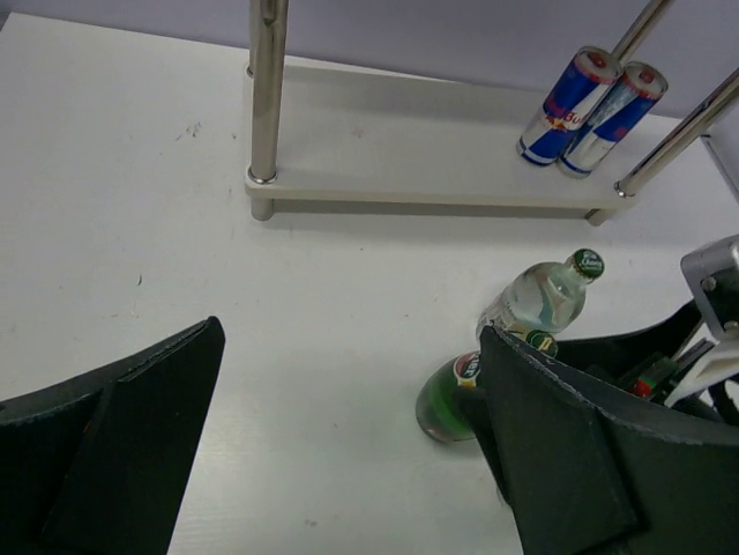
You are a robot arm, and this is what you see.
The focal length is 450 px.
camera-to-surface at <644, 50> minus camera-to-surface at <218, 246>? 0.220m.
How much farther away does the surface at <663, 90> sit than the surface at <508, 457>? 0.355m.
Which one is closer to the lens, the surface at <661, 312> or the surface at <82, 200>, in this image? The surface at <82, 200>.
